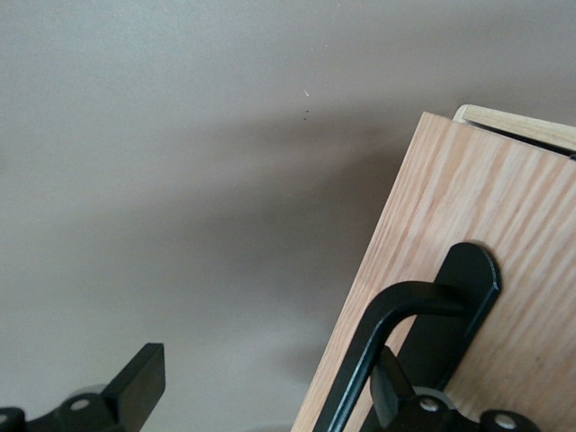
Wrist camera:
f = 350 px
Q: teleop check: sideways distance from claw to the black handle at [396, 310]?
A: right by 5.2 cm
